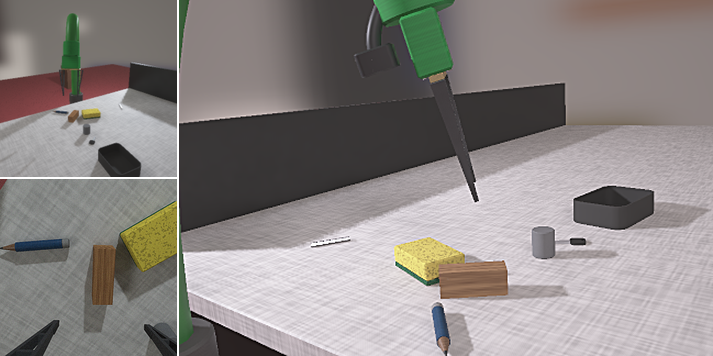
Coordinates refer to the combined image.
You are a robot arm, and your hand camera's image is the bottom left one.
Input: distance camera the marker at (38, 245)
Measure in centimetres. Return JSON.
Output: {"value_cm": 23.3}
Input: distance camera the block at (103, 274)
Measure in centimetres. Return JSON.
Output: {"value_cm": 22.8}
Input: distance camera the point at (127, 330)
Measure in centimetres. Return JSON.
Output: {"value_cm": 28.7}
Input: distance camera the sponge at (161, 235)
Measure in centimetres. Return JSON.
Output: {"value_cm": 21.7}
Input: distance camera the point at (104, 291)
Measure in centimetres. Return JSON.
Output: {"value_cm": 23.4}
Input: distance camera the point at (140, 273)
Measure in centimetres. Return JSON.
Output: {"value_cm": 26.0}
